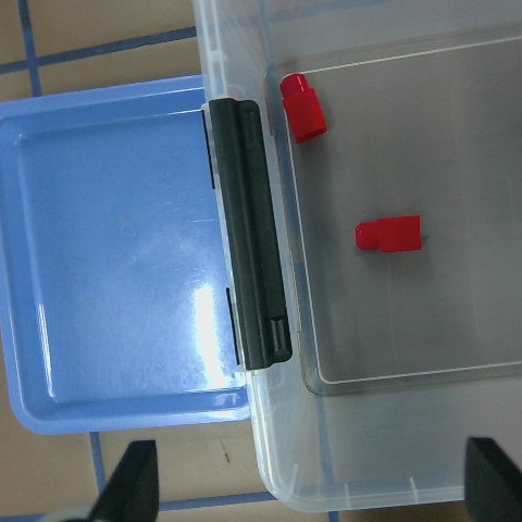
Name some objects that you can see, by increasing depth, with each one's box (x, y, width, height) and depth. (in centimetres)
- red toy block: [356, 215, 66, 37], 45.4 cm
- red toy block: [281, 73, 46, 69], 45.7 cm

